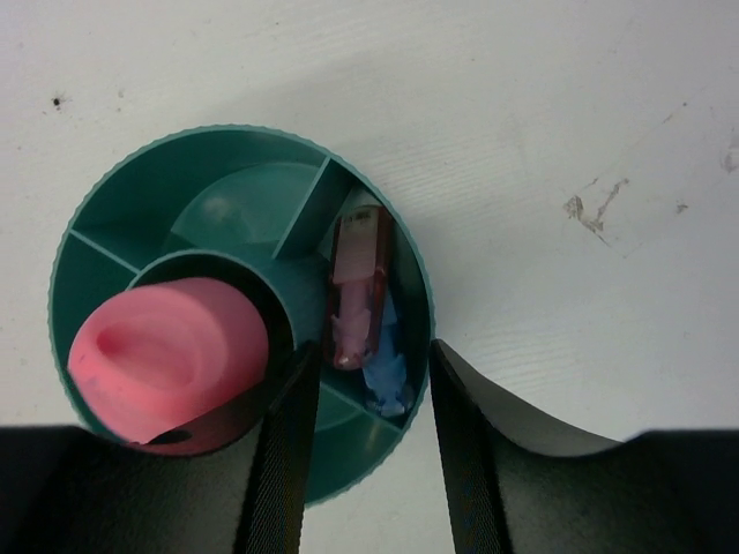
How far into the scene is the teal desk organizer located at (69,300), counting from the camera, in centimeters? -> 18 cm.
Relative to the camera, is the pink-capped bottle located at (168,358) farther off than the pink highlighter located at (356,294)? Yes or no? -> No.
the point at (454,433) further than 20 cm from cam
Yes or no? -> No.
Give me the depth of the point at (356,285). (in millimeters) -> 173 mm.
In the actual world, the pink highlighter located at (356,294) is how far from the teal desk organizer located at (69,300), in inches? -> 4 in.
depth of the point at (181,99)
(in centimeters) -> 26 cm.
